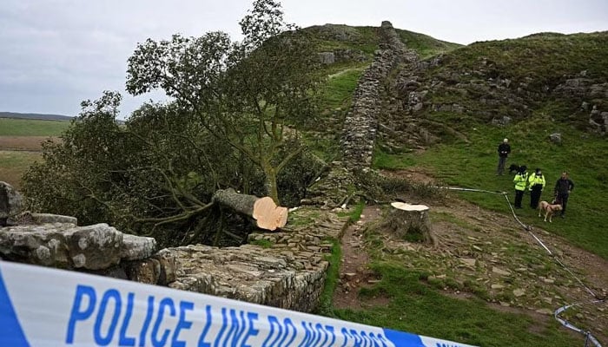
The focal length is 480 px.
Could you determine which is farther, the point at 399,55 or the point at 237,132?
the point at 399,55

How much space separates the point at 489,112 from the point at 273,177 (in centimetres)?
1755

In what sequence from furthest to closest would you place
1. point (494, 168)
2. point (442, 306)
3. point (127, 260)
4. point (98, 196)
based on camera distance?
point (494, 168)
point (98, 196)
point (442, 306)
point (127, 260)

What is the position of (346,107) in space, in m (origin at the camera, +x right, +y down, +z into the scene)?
(2.67, -4.12, 29.47)

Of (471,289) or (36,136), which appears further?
(36,136)

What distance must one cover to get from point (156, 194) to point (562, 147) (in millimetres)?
18767

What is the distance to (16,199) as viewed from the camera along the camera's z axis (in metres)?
4.80

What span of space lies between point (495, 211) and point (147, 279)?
13541 mm

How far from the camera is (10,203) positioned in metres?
4.72

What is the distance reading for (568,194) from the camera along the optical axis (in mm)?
16172

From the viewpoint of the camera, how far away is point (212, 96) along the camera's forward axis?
1402cm

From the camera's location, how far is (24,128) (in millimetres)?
66938

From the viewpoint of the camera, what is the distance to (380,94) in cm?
3116

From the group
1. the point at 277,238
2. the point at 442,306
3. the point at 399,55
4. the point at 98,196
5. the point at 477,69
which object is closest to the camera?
the point at 442,306

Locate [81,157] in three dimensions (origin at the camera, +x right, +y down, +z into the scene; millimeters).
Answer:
(-6471, -467, 13805)

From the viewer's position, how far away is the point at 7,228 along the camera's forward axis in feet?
14.4

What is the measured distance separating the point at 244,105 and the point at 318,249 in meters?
5.51

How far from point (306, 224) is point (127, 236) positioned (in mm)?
7345

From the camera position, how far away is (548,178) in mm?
19469

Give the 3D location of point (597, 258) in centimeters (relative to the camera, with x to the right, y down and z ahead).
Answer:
(785, 227, 1273)

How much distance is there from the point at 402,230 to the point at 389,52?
3308 cm

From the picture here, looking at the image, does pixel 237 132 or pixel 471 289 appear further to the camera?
pixel 237 132

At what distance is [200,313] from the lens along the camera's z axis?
2.44 meters
